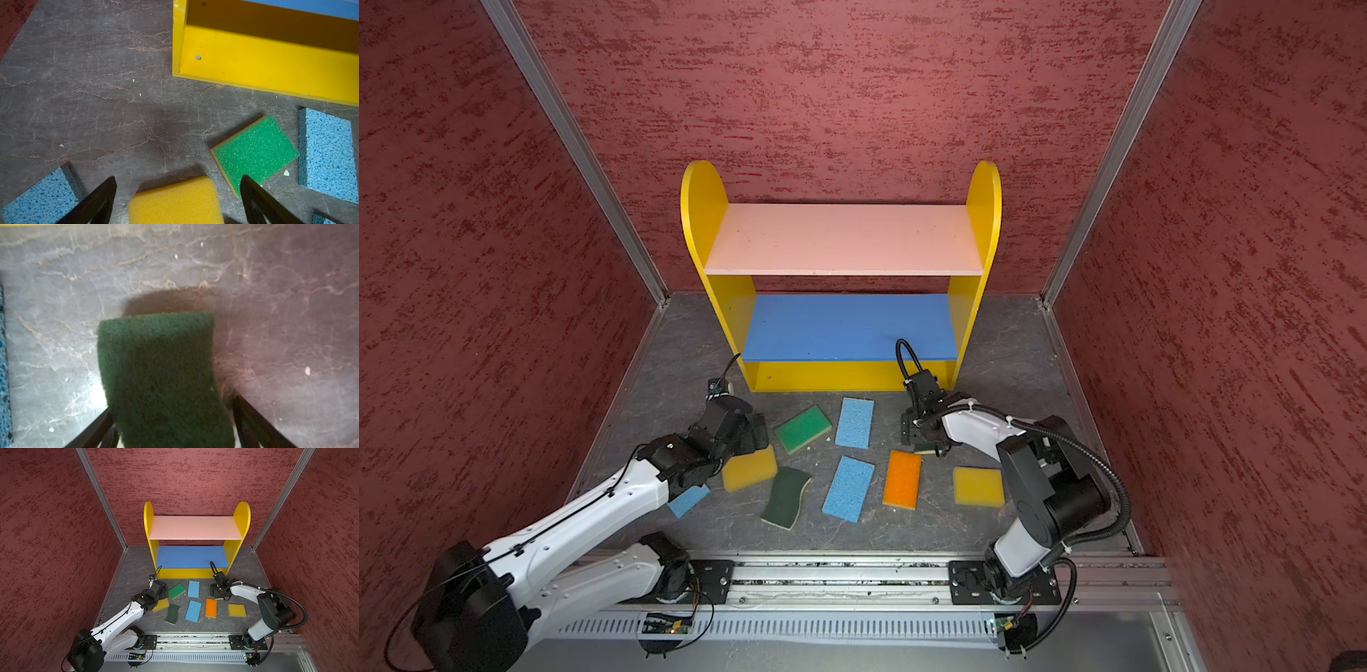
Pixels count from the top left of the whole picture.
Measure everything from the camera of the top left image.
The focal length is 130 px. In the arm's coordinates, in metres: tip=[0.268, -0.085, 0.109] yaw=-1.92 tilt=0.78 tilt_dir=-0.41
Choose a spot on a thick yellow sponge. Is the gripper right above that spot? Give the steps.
Thick yellow sponge: pixel (175, 201)
Spot straight below the gripper: (173, 169)
Gap right in the picture ≈ 0.002 m
Gap up in the picture ≈ -0.033 m
Picture right, in the arm's axes = (cos(yaw), sin(yaw)) = (cos(-1.92), sin(-1.92)) = (-0.342, -0.940)
Picture up, in the arm's axes = (-sin(yaw), cos(yaw)) = (0.940, -0.342)
Move = gap right × picture right + gap up × picture up = 0.002 × (-0.342, -0.940) + (-0.033) × (0.940, -0.342) = (-0.032, 0.009) m
Goal = tip + move = (0.268, -0.085) + (-0.032, 0.009) = (0.236, -0.076) m
Distance to move = √((-0.032)² + 0.009²) = 0.033 m
Lined up (within 0.02 m)? 0.033 ≥ 0.02, so no
